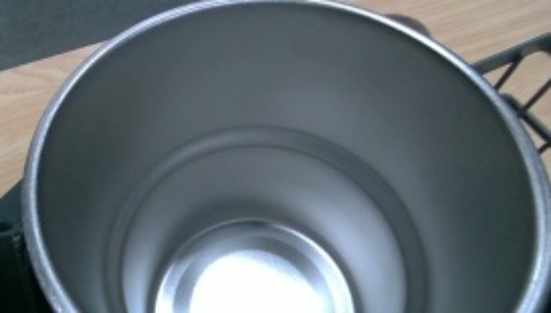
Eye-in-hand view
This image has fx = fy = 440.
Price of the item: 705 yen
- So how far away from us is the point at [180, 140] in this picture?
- I'd estimate 9.8 centimetres.
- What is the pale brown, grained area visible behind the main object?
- It is a surface with a light wood-grain look.
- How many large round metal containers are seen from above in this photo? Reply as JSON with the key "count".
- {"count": 1}
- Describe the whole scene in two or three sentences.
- The camera looks down into an empty, round metal container with a shiny rim and a bright, reflective bottom. Light wood-grain surface shows behind it, with a dark grey area in the top left corner. Part of a dark object with thin bars is visible at the right edge.
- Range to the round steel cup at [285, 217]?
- Estimated at 12.0 centimetres.
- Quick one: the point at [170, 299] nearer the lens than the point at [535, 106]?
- yes
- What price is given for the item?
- The price given is 705 yen.
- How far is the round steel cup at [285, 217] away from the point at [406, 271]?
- My estimate is 3.5 centimetres.
